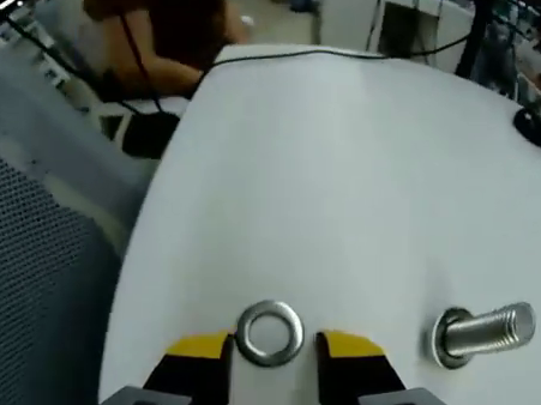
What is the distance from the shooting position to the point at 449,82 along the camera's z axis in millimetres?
258

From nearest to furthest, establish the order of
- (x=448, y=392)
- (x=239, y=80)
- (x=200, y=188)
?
(x=448, y=392)
(x=200, y=188)
(x=239, y=80)

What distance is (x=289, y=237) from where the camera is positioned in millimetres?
146

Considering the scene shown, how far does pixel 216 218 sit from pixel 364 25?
6.465 feet

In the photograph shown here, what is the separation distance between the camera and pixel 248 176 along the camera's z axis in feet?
0.565

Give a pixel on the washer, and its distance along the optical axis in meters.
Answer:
[269,333], 0.117 meters

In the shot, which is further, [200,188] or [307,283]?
[200,188]

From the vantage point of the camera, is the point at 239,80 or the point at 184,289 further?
the point at 239,80

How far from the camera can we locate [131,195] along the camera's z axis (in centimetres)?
17.1

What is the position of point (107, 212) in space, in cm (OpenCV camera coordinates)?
(-11.7, 0.5, 15.6)

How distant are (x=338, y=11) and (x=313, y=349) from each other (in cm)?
205.4

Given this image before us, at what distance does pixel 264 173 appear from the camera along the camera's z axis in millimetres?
173

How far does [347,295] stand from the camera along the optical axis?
0.126 meters

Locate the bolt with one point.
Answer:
(479,336)

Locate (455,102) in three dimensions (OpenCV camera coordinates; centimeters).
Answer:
(22.1, -12.5, 23.0)

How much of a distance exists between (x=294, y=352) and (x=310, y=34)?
2.655 metres

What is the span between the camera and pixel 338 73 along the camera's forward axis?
0.248 m

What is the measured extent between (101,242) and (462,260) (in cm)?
25.0

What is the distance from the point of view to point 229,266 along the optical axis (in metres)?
0.138
